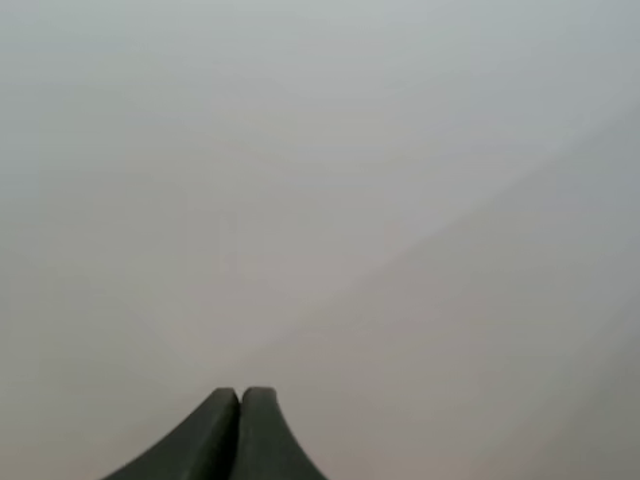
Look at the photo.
- How far is the spot at pixel <624, 452> from me, looking through this camera?
- 55.7 cm
- How far is the spot at pixel <173, 355> from me, looking through this camera?
- 46.6 cm
- How far is the spot at pixel <152, 387> from me, looking through this camera?
- 48.6 cm
- How far is the spot at pixel <379, 306> from me, looking through this camera?
- 44.8 cm
- How far is the spot at pixel <589, 293> from me, looking through this camera?
- 45.0 cm
- How far is the spot at pixel <509, 339> from me, looking through this camera?
- 47.2 cm
- How far is the spot at pixel <173, 355> located from the spot at pixel <624, 452>?
- 48.7 cm
- Give me the range from the camera to the spot at pixel <179, 290>.
- 43.2 cm
